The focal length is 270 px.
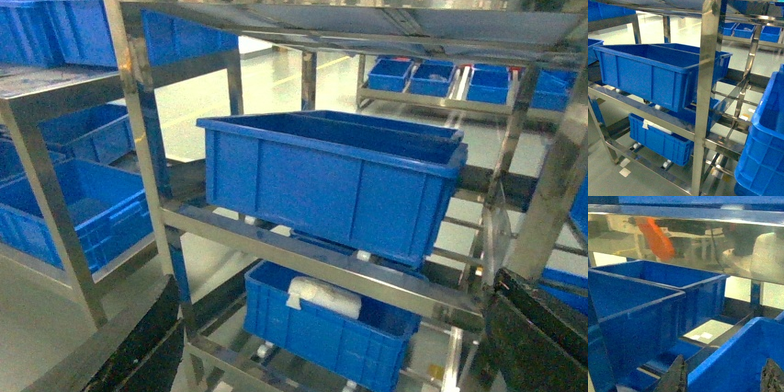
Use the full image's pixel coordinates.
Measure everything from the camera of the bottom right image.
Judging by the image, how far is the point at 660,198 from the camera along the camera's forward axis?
27.8 centimetres

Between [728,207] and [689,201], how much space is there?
0.041 m

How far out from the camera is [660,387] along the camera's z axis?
8.0cm

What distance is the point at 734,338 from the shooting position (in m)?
0.502

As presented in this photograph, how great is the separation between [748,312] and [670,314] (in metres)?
0.411

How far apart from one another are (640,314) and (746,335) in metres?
0.264

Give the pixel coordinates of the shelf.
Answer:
(715, 233)

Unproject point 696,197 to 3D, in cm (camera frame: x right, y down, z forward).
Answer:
(1.0, -8.7, 25.0)

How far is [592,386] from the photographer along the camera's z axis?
418 mm

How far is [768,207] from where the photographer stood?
215mm

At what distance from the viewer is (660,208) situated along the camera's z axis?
0.766ft

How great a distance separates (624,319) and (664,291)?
237mm

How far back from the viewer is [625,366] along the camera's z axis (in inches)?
26.12

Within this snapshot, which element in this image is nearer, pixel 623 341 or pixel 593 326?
pixel 593 326

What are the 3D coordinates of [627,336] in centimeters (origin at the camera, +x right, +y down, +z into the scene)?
(-13.7, 10.0, 64.4)

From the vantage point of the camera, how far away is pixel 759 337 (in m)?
0.590

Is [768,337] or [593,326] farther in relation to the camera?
[768,337]
